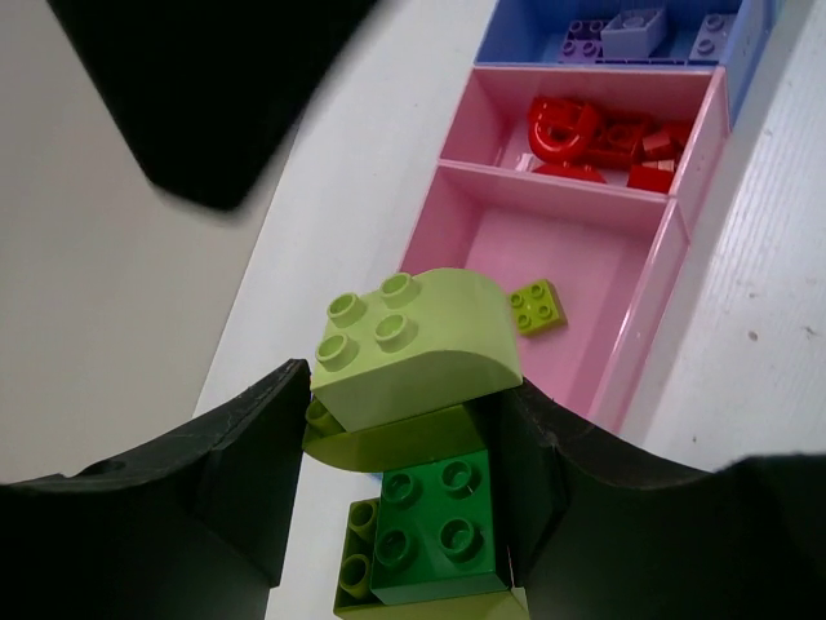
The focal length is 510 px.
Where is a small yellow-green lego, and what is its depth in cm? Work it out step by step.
Location: (537, 310)
Edge pixels: (528, 286), (544, 330)
Span in pixels = √((544 − 528)² + (330 − 286)²) = 47 px
Actual span ≈ 3.2 cm
Depth = focal length × actual span ÷ span in pixels = 510 × 3.2 ÷ 47 = 34.7 cm
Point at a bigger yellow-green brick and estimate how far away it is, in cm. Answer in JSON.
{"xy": [426, 342], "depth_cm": 11.3}
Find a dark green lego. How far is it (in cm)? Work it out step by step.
Location: (436, 549)
Edge pixels: (375, 541), (493, 520)
Span in pixels = √((493 − 375)² + (541 − 520)²) = 120 px
Actual span ≈ 2.9 cm
Depth = focal length × actual span ÷ span in pixels = 510 × 2.9 ÷ 120 = 12.3 cm
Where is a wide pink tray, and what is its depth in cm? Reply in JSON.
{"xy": [612, 242], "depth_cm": 35.0}
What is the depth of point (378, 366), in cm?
11.4
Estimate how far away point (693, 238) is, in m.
0.325
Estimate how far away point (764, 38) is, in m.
0.308
